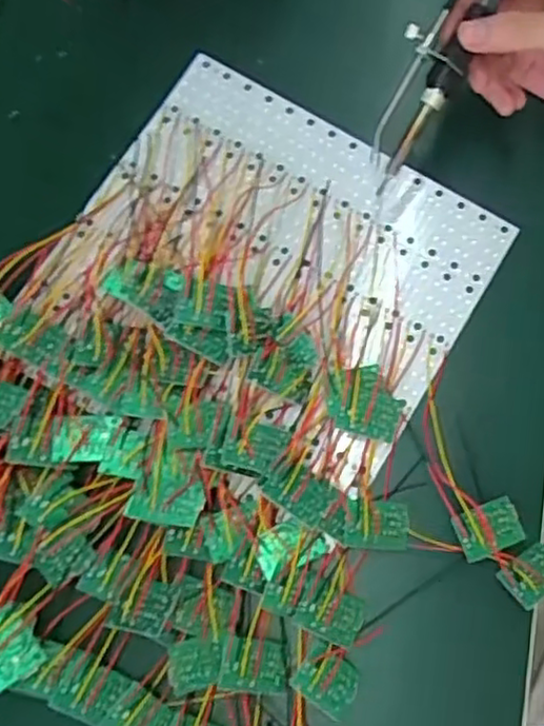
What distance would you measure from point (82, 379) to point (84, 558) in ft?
0.322

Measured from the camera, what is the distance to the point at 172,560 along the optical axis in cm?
40.4

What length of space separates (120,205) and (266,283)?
102mm

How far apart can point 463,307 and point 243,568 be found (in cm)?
19.8

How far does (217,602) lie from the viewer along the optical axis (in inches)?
15.68

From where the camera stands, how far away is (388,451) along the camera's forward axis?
0.406 meters

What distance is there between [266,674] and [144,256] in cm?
25.1

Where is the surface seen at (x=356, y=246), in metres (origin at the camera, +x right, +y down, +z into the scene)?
(0.056, -0.073, 0.441)

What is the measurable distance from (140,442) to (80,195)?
0.192 metres

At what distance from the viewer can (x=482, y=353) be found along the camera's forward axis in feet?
1.462

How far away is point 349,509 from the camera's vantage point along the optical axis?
393 mm

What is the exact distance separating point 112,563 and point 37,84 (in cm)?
31.2

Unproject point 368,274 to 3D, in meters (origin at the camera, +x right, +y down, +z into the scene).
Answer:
(0.063, -0.055, 0.435)

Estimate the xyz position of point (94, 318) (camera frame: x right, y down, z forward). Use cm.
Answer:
(-9.4, -2.5, 43.6)

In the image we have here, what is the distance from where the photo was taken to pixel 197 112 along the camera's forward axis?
478 mm

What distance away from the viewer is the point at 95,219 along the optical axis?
47.4cm

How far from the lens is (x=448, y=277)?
0.428m

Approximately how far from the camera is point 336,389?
0.407 m
